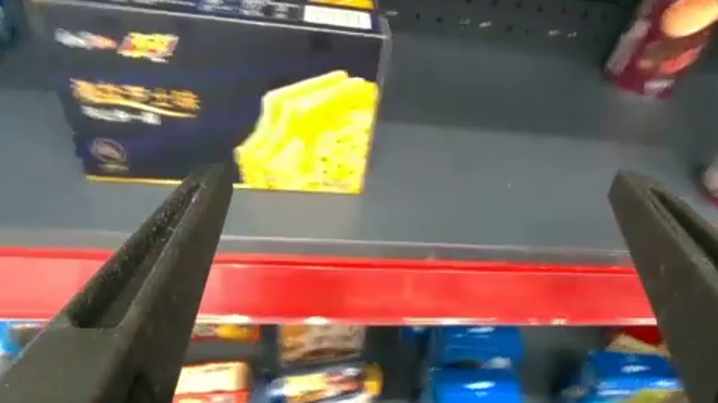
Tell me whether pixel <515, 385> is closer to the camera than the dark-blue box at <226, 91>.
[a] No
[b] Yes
[a] No
